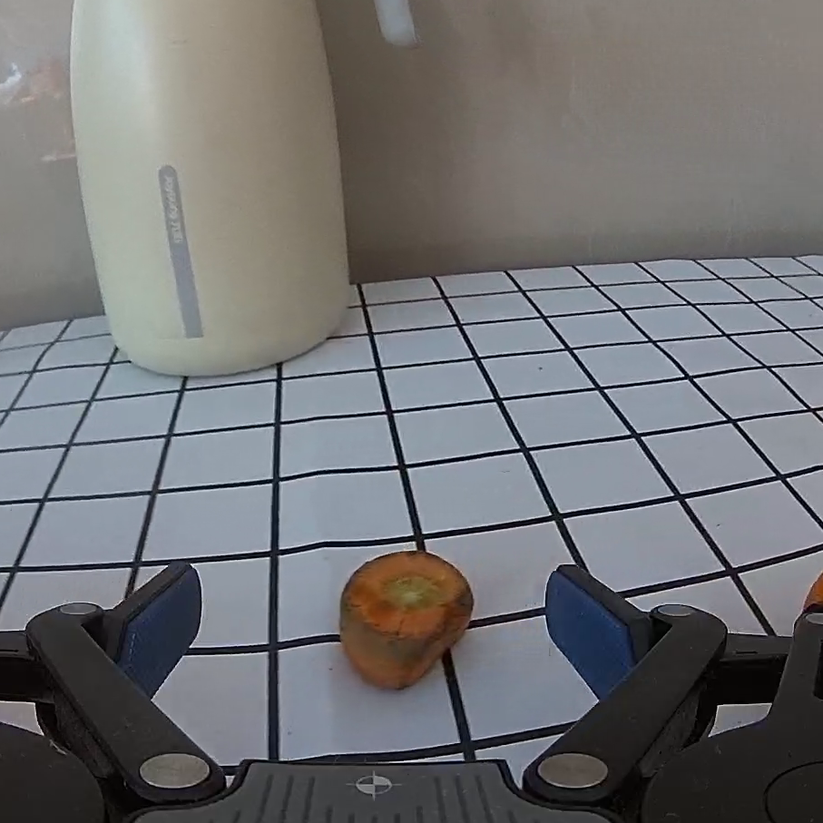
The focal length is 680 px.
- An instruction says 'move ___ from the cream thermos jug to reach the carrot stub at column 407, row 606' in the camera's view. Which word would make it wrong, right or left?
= left
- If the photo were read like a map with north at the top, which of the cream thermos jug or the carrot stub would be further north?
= the cream thermos jug
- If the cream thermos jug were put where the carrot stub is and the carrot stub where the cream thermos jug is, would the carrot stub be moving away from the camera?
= yes
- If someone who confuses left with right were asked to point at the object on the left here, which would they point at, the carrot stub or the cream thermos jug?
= the carrot stub
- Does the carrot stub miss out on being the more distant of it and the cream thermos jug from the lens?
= yes
